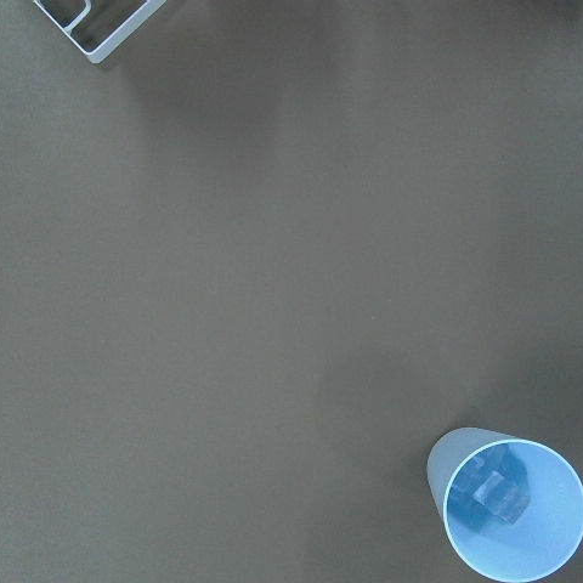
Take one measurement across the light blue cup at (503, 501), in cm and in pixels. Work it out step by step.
Actual span: about 8.7 cm
Edges: (443, 522), (578, 477)
Span in the image = sqrt((578 - 443)^2 + (522 - 477)^2) = 142 px
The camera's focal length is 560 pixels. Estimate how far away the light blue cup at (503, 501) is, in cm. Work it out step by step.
Depth = focal length * actual span / span in the image = 560 * 8.7 / 142 = 34.3 cm
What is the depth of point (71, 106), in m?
0.39
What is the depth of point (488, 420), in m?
0.39
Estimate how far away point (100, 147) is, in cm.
39.3
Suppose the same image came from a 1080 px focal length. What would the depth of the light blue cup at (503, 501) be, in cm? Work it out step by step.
Depth = focal length * actual span / span in the image = 1080 * 8.7 / 142 = 66.2 cm
